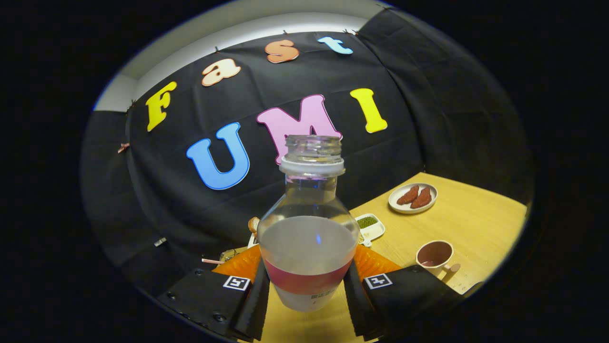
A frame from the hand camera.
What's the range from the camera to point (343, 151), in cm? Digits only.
74.7
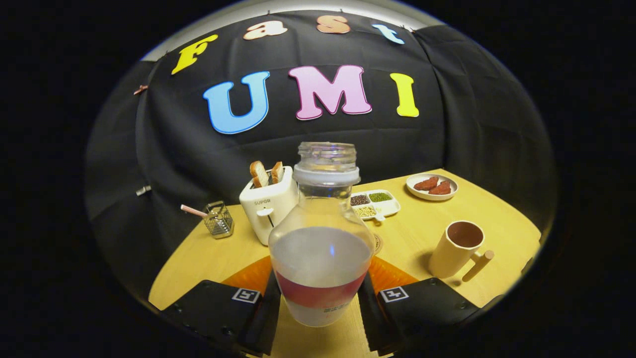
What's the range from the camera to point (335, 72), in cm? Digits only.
55.8
